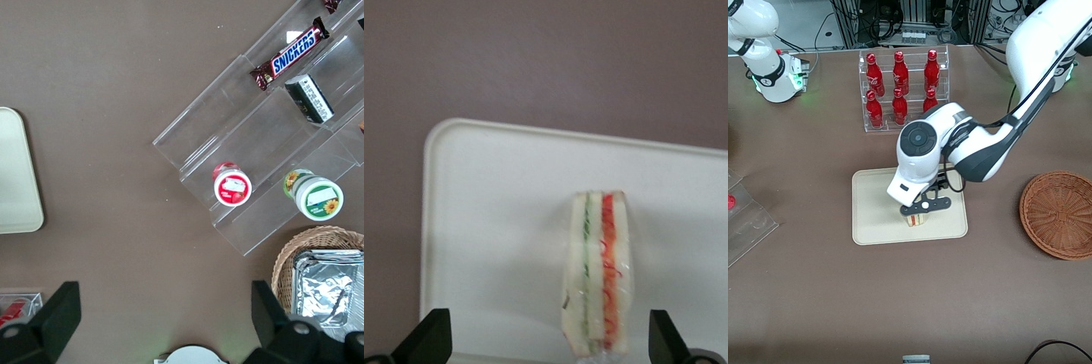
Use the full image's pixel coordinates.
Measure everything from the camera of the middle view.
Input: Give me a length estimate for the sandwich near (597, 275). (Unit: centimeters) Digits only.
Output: 14.7
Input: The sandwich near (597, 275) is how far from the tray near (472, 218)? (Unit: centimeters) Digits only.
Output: 14.2
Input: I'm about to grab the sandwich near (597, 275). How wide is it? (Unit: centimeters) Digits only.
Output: 5.8
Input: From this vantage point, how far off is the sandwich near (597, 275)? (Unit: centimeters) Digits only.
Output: 27.4
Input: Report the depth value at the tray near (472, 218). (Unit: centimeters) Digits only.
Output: 33.5
